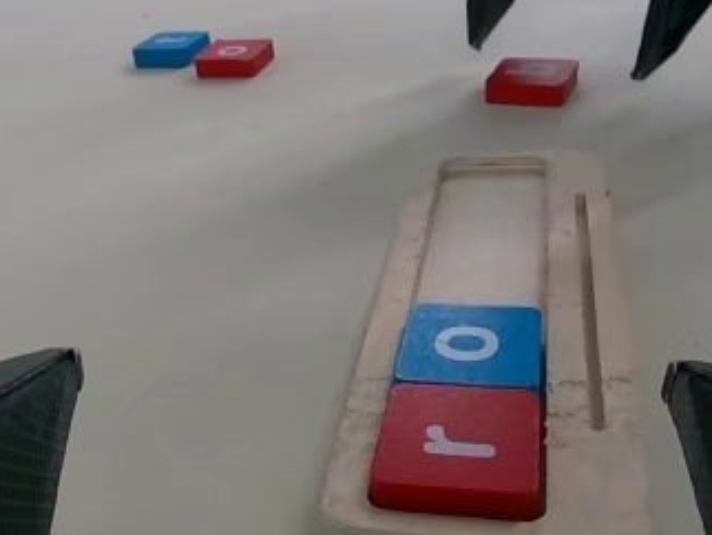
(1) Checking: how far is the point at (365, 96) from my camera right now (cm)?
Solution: 37.8
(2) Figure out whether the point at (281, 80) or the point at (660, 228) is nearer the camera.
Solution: point at (660, 228)
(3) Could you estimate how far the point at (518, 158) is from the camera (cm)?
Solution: 29.1
